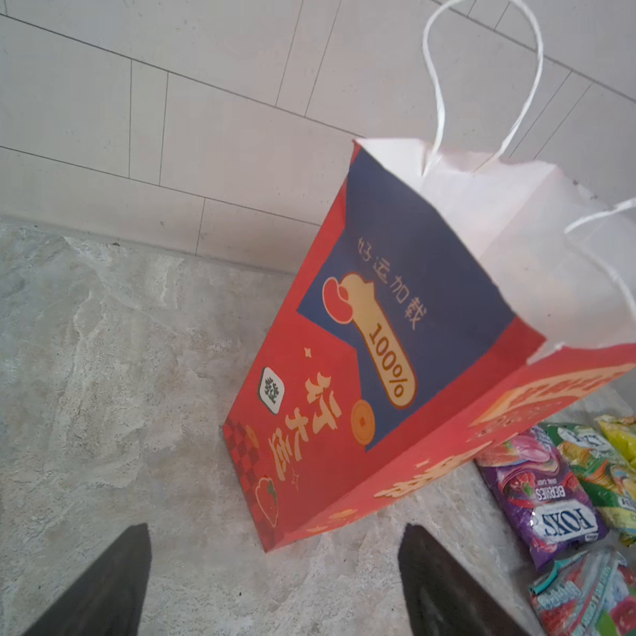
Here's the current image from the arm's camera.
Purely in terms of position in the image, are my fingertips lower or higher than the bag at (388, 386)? lower
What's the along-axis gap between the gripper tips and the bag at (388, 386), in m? 0.066 m
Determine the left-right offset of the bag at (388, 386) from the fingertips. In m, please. 0.048 m to the right
